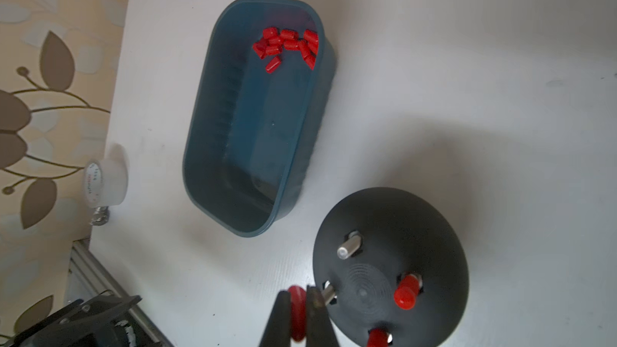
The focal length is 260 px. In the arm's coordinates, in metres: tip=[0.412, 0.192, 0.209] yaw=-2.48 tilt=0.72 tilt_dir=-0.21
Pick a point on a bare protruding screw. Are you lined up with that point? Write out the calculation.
Bare protruding screw: at (347, 248)
Going straight down, the gripper lands at: (361, 248)
Gap right in the image ≈ -0.007 m
Gap up in the image ≈ 0.001 m
Image right, in the arm's axes = (cos(yaw), sin(yaw)) = (cos(-2.48), sin(-2.48)) = (-0.789, -0.614)
Image up, in the arm's axes = (-sin(yaw), cos(yaw)) = (0.614, -0.789)
Move = gap right * image right + gap up * image up = -0.007 * (-0.789, -0.614) + 0.001 * (0.614, -0.789) = (0.006, 0.004) m
New position = tip + move = (0.412, 0.192) + (0.006, 0.004) = (0.418, 0.196) m
Distance to move = sqrt(0.006^2 + 0.004^2) = 0.007 m
Lined up (within 0.02 m)? 0.007 < 0.02, so yes
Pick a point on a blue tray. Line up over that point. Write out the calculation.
Blue tray: at (256, 118)
Going straight down, the gripper lands at: (361, 248)
Gap right in the image ≈ -0.181 m
Gap up in the image ≈ 0.124 m
Image right, in the arm's axes = (cos(yaw), sin(yaw)) = (cos(-2.48), sin(-2.48)) = (-0.789, -0.614)
Image up, in the arm's axes = (-sin(yaw), cos(yaw)) = (0.614, -0.789)
Move = gap right * image right + gap up * image up = -0.181 * (-0.789, -0.614) + 0.124 * (0.614, -0.789) = (0.219, 0.013) m
New position = tip + move = (0.412, 0.192) + (0.219, 0.013) = (0.631, 0.205) m
Distance to move = sqrt(0.219^2 + 0.013^2) = 0.219 m
Lined up before the move (within 0.02 m)? 0.219 >= 0.02, so no
